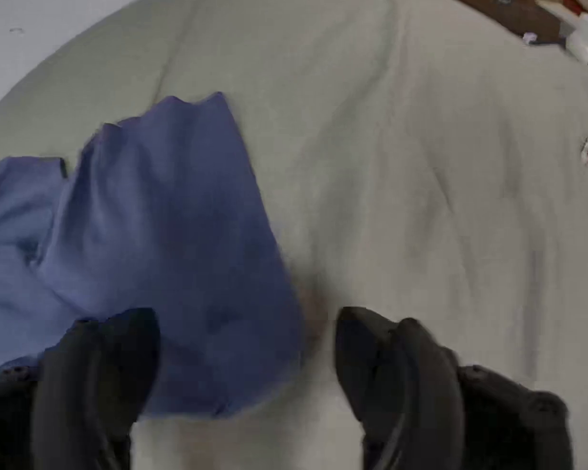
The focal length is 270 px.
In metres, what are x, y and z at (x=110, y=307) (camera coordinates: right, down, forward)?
(-0.109, 0.049, 0.137)

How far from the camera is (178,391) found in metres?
0.12

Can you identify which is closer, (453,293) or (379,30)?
(453,293)

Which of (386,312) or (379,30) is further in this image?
(379,30)

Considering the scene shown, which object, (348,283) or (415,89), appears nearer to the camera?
(348,283)

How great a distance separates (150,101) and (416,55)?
263 millimetres

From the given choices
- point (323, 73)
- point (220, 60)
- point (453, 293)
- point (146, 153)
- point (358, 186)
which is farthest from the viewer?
point (220, 60)

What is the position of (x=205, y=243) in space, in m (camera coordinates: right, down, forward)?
(-0.051, 0.005, 0.151)

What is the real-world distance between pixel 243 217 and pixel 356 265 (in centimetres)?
6.9

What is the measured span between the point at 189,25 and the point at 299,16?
17.1 centimetres

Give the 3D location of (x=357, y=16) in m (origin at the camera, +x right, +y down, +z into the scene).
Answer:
(0.085, -0.240, 0.236)

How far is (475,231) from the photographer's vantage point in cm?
13.5

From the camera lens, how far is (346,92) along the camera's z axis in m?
0.19

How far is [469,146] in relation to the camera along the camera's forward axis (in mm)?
156

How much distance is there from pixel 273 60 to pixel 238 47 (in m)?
0.06

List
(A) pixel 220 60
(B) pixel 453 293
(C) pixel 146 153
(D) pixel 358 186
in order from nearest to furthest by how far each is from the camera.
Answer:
(B) pixel 453 293
(D) pixel 358 186
(C) pixel 146 153
(A) pixel 220 60

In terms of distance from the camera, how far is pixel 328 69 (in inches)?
7.90

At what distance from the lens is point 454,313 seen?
0.12 metres

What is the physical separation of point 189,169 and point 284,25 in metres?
0.22

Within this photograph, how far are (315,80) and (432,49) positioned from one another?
0.13 m

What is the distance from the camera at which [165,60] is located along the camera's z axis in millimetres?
252

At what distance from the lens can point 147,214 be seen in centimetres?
15.6

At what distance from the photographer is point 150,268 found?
14.4 centimetres
